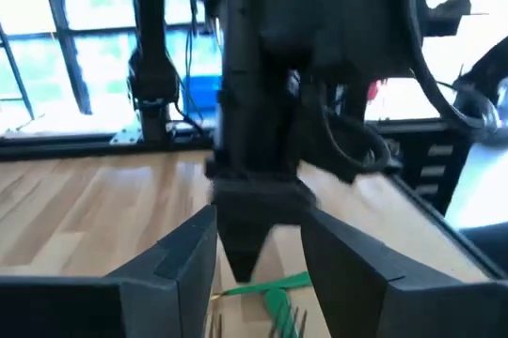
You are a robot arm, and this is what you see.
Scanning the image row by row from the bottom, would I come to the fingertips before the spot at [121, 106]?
Yes.
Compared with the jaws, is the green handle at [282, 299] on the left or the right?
The lateral correction needed for the green handle at [282, 299] is to the right.
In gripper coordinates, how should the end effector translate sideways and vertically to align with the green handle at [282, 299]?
The in-plane displacement from the gripper axis to the green handle at [282, 299] amounts to 1.4 inches right and 5.4 inches down.
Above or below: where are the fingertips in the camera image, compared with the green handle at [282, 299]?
The fingertips appear above the green handle at [282, 299] in the camera image.
